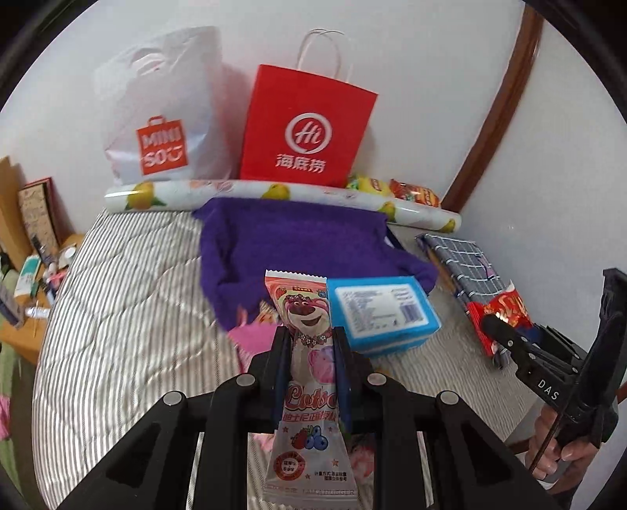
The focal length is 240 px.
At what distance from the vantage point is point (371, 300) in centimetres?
26.8

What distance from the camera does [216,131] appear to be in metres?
0.34

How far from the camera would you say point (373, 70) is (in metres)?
0.39

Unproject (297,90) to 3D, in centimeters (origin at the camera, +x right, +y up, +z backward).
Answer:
(-2.0, 30.9, -32.3)

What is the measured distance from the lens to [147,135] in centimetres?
28.5

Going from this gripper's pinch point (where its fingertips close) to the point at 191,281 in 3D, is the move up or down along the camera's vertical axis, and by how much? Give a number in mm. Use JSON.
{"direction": "up", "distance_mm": 23}

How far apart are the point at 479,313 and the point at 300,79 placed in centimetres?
42.1

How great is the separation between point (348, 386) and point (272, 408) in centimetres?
2.6

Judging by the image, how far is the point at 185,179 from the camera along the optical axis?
0.36 meters

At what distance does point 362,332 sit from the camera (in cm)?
23.6

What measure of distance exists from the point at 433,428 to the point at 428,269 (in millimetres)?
360

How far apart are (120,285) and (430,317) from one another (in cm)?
41.2

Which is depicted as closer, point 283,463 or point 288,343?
point 283,463

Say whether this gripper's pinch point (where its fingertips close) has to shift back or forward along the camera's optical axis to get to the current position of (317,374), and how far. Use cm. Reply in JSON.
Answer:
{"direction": "back", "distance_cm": 3.4}

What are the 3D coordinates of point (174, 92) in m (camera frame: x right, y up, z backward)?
(-0.201, 0.270, -0.243)

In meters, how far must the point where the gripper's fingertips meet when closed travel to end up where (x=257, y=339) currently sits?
0.07

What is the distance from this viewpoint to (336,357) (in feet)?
0.32

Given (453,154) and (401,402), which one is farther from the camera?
(453,154)

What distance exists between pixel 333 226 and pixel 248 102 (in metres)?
0.32

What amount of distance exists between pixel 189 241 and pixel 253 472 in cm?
32.4

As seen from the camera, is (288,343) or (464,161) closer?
(288,343)

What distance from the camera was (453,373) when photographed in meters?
0.29

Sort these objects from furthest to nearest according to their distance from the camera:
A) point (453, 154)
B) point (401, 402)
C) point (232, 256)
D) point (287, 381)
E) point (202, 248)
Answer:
point (453, 154)
point (232, 256)
point (202, 248)
point (287, 381)
point (401, 402)

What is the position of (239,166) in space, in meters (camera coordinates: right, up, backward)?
(-0.147, 0.224, -0.457)

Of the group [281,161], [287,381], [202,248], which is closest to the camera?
[287,381]

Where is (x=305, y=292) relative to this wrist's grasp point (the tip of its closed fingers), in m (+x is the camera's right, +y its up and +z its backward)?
(-0.002, 0.024, -0.002)

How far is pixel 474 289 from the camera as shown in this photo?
39.5cm
